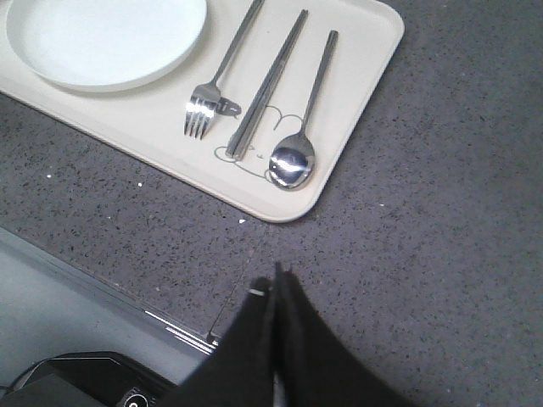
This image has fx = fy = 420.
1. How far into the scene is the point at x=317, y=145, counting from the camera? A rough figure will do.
approx. 36 centimeters
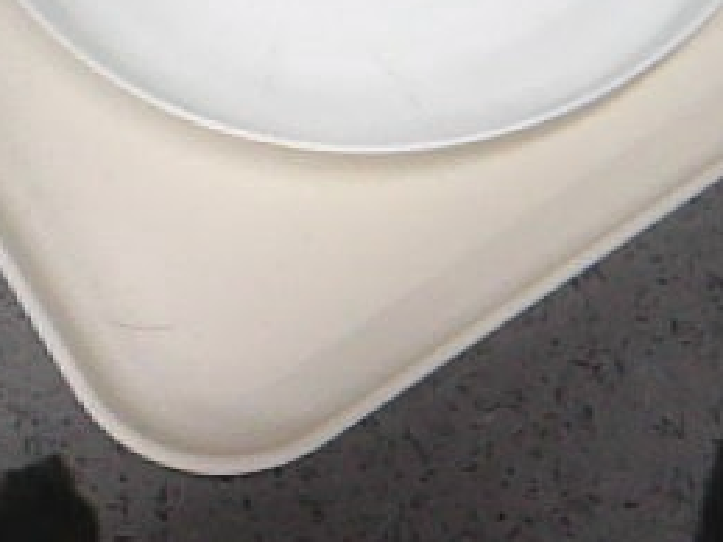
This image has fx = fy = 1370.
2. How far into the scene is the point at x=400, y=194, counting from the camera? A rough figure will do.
approx. 28 centimeters
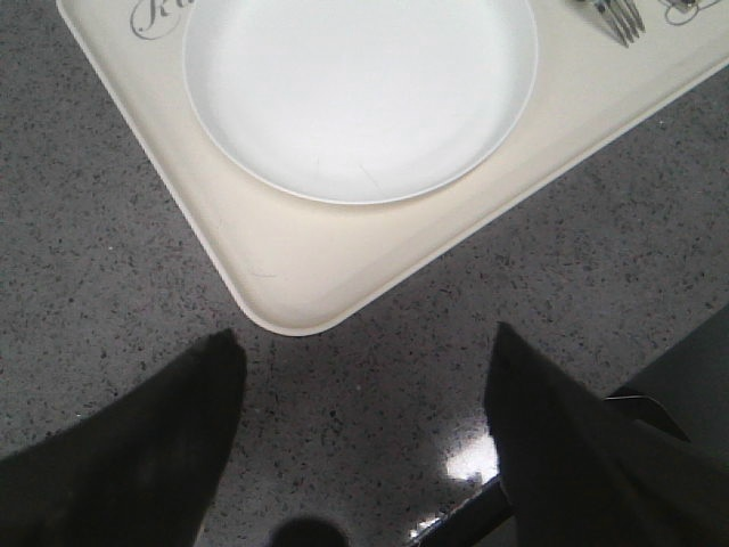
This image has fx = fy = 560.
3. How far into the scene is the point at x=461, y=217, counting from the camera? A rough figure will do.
approx. 28 centimeters
